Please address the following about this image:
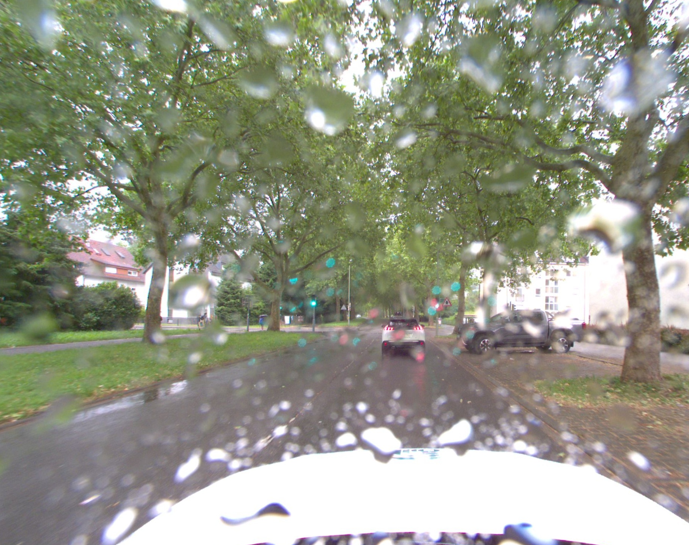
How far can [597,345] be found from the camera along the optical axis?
50.7 feet

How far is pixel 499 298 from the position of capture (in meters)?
49.2

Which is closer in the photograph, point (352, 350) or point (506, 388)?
point (506, 388)

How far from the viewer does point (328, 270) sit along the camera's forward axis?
191 ft

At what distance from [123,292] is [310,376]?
29.4 metres

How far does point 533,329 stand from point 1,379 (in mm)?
15317

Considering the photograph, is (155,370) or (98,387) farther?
(155,370)

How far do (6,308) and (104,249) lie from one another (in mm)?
47086

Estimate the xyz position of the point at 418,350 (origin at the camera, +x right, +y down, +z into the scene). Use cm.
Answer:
(293, 298, 1366)

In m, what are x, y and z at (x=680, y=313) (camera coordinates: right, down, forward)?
(20.56, 2.30, 18.92)

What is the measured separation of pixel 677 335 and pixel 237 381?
52.4 feet

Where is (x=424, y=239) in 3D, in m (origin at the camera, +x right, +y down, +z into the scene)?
(6.85, -2.78, 30.26)

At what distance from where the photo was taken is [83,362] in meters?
11.1

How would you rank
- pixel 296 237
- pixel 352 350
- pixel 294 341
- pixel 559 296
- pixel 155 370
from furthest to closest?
pixel 559 296 → pixel 296 237 → pixel 294 341 → pixel 352 350 → pixel 155 370

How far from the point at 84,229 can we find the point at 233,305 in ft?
102

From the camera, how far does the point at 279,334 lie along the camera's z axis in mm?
25407

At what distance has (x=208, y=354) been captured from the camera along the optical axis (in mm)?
12772

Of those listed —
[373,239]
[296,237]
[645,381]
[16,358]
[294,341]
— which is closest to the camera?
[645,381]

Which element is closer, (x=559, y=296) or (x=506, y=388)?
(x=506, y=388)

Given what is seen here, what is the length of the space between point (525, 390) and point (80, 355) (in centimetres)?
1304

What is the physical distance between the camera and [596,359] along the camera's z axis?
10.9m

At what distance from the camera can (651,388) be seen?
5.55m

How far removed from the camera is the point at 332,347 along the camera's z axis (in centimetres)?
1733
